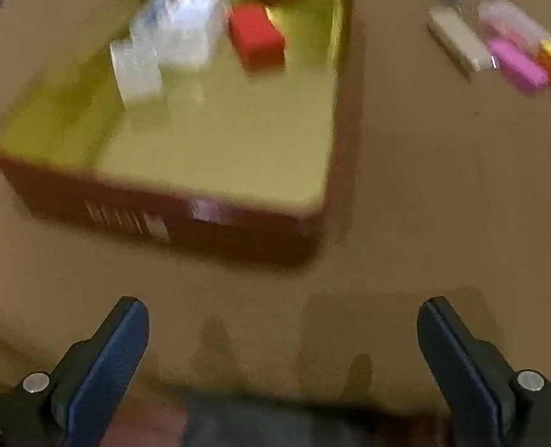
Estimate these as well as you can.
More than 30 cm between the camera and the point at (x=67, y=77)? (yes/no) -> No
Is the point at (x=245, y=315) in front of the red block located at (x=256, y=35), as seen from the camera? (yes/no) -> Yes
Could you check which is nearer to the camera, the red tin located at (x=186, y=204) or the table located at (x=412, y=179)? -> That's the red tin.
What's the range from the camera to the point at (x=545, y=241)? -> Approximately 0.204 m.
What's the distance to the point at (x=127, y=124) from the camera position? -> Depth: 0.252 m.
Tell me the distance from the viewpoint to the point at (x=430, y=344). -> I'd estimate 0.098 m.
